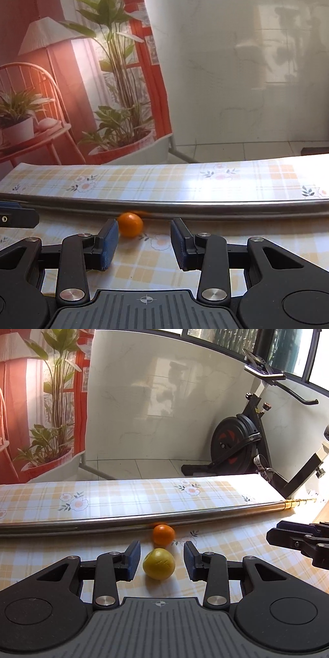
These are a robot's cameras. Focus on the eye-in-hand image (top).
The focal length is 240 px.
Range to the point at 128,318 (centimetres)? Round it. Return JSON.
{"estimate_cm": 5}

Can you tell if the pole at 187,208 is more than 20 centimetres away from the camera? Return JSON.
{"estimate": true}

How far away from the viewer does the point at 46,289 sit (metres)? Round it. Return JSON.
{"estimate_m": 0.27}

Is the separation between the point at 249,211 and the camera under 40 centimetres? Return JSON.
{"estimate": true}

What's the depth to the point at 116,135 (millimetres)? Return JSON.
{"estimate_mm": 1113}

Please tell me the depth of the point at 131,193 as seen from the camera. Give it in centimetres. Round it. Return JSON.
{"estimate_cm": 43}

